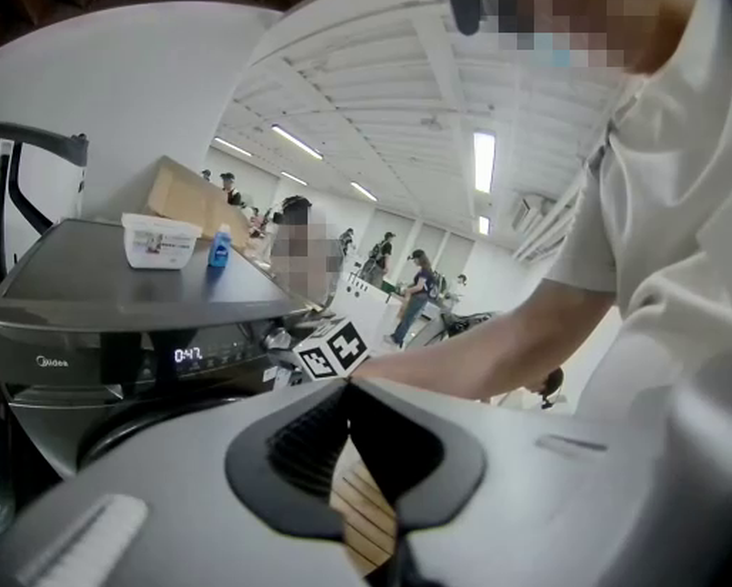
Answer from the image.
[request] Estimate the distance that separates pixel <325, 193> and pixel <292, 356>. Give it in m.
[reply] 5.200 m.
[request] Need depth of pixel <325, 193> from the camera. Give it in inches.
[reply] 188.8 in.
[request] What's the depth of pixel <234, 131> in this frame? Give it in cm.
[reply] 352.9 cm.
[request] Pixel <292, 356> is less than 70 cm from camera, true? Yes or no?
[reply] Yes.
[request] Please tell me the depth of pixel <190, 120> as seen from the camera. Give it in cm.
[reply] 89.4 cm.
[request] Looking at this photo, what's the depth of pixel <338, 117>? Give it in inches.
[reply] 100.2 in.
